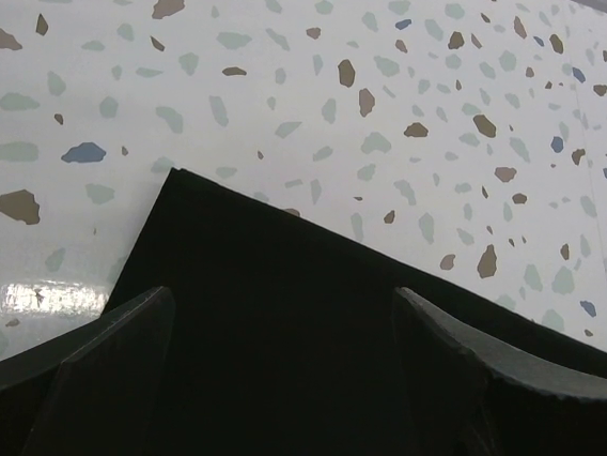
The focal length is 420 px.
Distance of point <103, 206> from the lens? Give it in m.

0.205 m

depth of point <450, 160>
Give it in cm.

28.5 cm

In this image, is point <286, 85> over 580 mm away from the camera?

no

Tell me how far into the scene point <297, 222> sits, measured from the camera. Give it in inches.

9.2 in

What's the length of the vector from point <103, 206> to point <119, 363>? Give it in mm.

124 mm

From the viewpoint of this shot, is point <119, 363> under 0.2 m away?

yes

